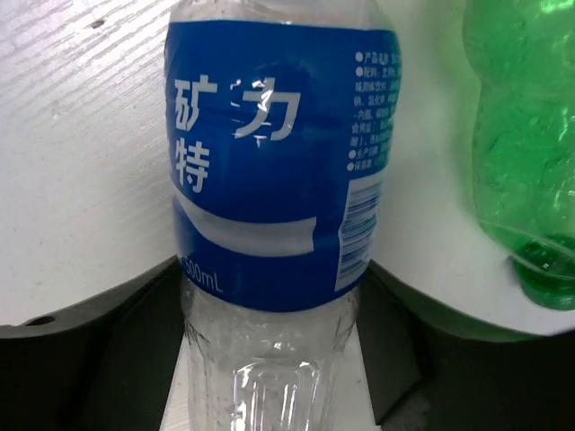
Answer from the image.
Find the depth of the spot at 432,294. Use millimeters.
about 185 mm
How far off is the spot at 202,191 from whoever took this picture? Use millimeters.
about 91 mm
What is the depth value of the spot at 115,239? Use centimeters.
about 14.7 cm
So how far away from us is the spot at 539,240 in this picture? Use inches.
about 6.4 in
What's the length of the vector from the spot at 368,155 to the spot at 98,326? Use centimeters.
about 7.7 cm
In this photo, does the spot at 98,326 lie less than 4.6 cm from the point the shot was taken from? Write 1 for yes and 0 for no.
0
